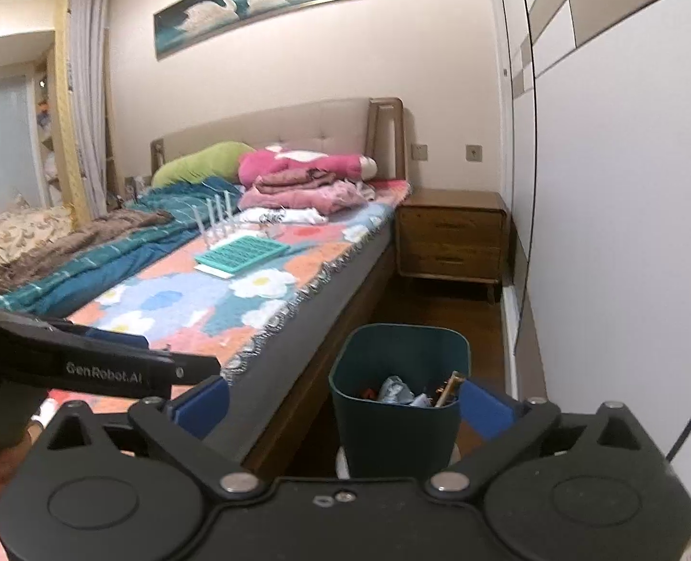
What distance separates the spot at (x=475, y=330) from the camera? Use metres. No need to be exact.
1.46 m

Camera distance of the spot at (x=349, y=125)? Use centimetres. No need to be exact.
179 cm

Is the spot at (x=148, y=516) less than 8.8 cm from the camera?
yes

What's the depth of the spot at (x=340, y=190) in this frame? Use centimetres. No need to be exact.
137 cm

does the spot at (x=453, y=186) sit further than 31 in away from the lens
yes

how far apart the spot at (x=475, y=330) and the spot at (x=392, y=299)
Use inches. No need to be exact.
18 in

